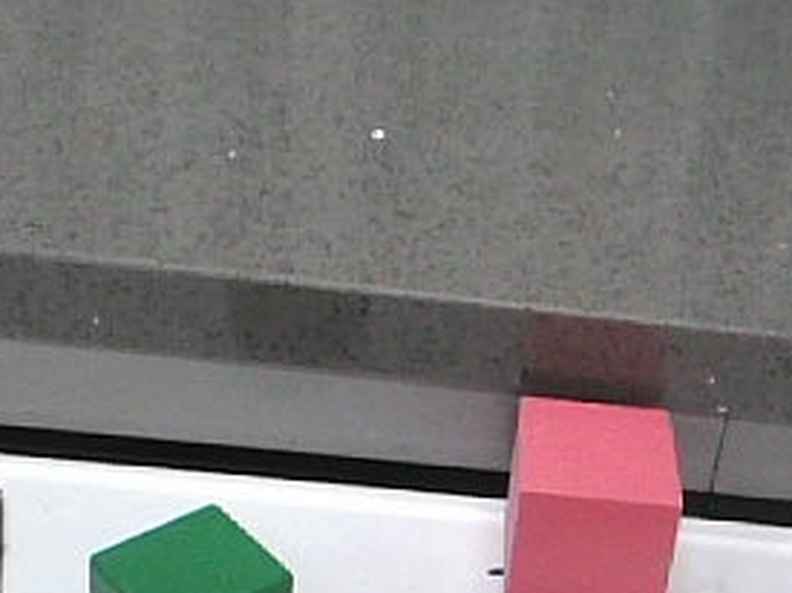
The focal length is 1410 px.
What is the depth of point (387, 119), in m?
0.701
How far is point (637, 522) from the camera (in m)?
0.506
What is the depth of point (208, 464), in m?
0.592
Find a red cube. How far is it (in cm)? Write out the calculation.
Pixel: (597, 482)
Opposite edges: (507, 507), (677, 523)
Size in the image = sqrt((677 - 507)^2 + (523 - 507)^2) = 171 px
True size ≈ 6.1 cm
Depth = focal length * true size / size in the image = 1410 * 6.1 / 171 = 50.3 cm
